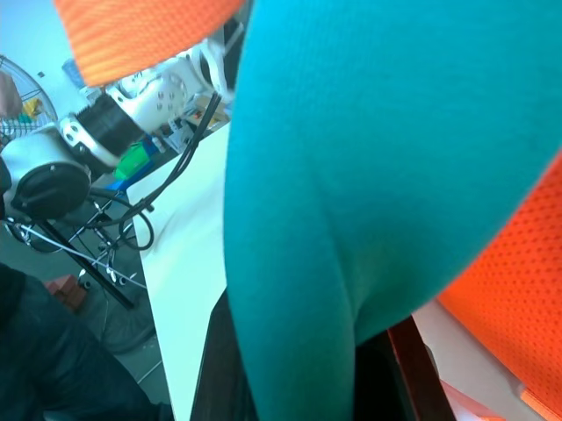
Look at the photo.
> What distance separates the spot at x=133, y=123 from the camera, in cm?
Estimated at 31.9 cm.
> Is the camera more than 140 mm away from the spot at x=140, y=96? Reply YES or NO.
YES
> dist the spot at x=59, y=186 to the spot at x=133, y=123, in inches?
About 3.4 in.
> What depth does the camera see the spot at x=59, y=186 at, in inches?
Approximately 12.2 in.
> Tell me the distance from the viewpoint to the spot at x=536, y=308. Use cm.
Roughly 14.8 cm from the viewpoint.
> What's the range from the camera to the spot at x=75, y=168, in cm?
31.2 cm or so.
